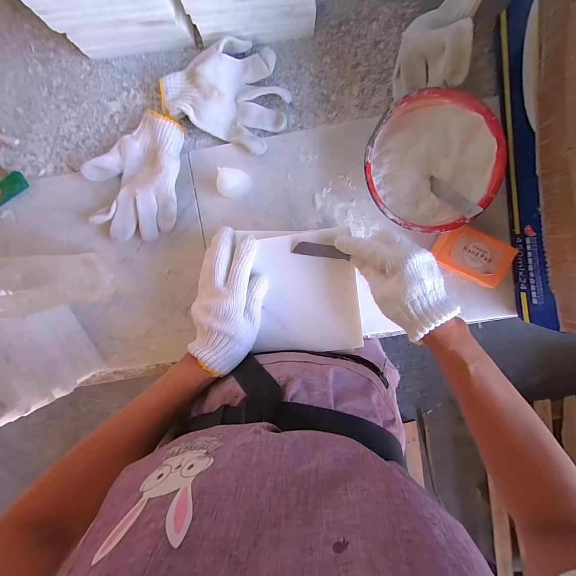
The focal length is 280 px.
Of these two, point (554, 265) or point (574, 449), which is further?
point (574, 449)

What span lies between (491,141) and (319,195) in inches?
8.58

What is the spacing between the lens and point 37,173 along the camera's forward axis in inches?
16.60

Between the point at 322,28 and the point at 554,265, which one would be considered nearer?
the point at 554,265

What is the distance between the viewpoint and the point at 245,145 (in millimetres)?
387

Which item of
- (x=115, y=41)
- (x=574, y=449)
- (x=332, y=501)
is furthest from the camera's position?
(x=574, y=449)

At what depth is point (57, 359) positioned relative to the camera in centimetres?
39.3

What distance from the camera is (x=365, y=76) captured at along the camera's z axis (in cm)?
39.2

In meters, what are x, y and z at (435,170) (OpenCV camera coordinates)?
(0.191, -0.152, 0.366)

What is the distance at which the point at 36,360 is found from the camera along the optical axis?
0.373 meters

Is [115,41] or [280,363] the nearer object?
[280,363]

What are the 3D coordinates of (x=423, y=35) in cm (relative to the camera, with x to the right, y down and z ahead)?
(16.3, -30.3, 34.0)

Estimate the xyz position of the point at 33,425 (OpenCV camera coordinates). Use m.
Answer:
(-1.304, 0.703, 1.446)

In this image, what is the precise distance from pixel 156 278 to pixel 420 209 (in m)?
0.389

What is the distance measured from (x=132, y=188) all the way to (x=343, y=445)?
0.396 m

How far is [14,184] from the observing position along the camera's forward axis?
412 mm

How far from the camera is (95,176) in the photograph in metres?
0.395

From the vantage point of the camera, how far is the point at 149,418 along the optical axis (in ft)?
0.953

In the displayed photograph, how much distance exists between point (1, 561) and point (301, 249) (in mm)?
363

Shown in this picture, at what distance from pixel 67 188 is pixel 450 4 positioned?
0.567 metres

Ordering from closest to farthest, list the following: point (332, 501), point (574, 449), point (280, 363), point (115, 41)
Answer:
point (332, 501), point (280, 363), point (115, 41), point (574, 449)

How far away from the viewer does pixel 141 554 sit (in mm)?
134

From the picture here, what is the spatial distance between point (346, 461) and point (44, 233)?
51.3 cm
